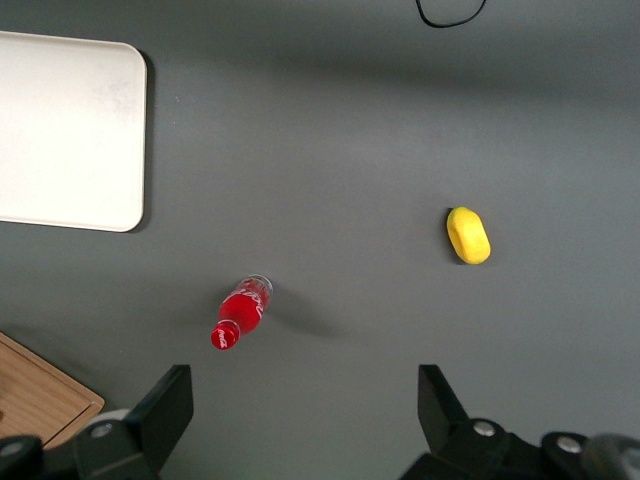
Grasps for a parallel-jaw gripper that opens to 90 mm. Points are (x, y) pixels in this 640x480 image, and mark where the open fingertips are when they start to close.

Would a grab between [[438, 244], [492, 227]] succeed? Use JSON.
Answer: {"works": true}

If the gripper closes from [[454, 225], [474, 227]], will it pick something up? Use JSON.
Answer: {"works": false, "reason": "too_narrow"}

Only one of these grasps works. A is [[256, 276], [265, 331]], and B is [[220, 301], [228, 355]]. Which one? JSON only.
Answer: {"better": "B", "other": "misses"}

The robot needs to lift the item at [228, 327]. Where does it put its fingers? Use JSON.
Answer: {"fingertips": [[211, 316], [248, 340]]}

